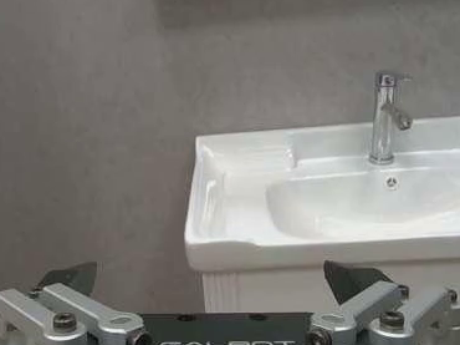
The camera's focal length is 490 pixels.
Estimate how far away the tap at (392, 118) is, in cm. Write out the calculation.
True size ≈ 19.4 cm
Endpoints: (389, 163), (396, 73)
Size in the image = sqrt((396 - 389)^2 + (163 - 73)^2) = 90 px
Distance from the camera = focal length * true size / size in the image = 490 * 19.4 / 90 = 105.6 cm
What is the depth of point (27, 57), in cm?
110.2
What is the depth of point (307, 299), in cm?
71.0
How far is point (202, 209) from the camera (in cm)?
80.9
